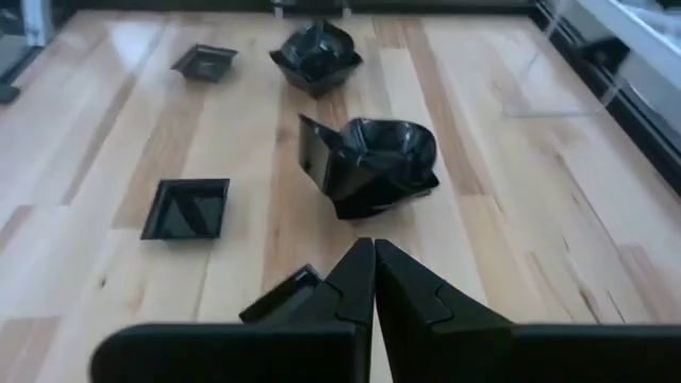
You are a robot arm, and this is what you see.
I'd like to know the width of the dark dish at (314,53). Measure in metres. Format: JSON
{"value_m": 0.092}
